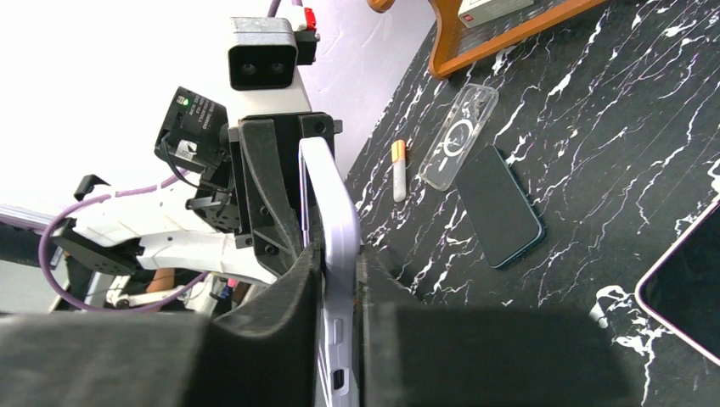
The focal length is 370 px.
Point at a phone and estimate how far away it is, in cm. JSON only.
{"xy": [506, 222], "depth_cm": 39.1}
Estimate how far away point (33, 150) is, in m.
0.668
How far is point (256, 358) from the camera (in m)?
0.048
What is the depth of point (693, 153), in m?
0.273
